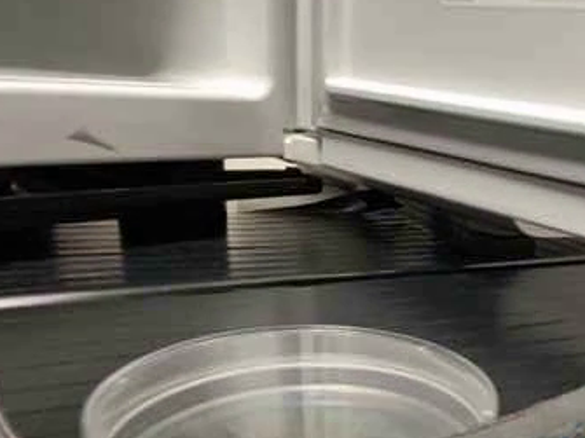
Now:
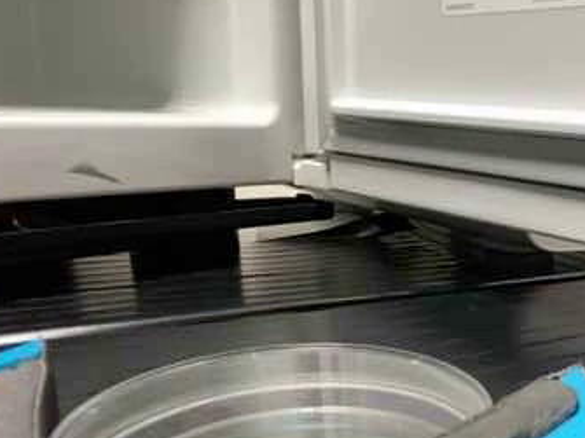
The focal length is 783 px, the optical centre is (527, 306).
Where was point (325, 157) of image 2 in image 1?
[317, 134]
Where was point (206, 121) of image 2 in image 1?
[201, 93]
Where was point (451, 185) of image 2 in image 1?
[443, 170]
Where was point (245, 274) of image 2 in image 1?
[231, 246]
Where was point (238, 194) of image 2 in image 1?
[227, 165]
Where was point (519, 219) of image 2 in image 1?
[509, 207]
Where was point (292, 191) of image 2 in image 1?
[282, 164]
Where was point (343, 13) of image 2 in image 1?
out of view
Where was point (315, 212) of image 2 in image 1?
[303, 186]
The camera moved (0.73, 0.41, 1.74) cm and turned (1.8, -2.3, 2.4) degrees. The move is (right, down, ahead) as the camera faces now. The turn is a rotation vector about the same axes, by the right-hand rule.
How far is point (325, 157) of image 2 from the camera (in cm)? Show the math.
In image 1: (317, 134)
Lens distortion: small
With the camera's turn undone = (317, 134) rotated by (-1.8, 2.3, -2.4) degrees = (345, 169)
Parallax in x = 345 − 325 = 20 px
Pixels from centre = 345 − 527 = -182 px
Depth = (focal length × move right − pixels from centre × move ahead) / parallax = (783 × 0.73 − (-182) × 1.74) / 20 = (571.59 − (-316.68)) / 20 = 888.27 / 20 = 44.4 cm
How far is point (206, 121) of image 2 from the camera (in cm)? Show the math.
In image 1: (201, 93)
Lens distortion: small
With the camera's turn undone = (201, 93) rotated by (-1.8, 2.3, -2.4) degrees = (232, 135)
Parallax in x = 232 − 206 = 26 px
Pixels from centre = 232 − 527 = -295 px
Depth = (focal length × move right − pixels from centre × move ahead) / parallax = (783 × 0.73 − (-295) × 1.74) / 26 = (571.59 − (-513.3)) / 26 = 1084.89 / 26 = 41.7 cm
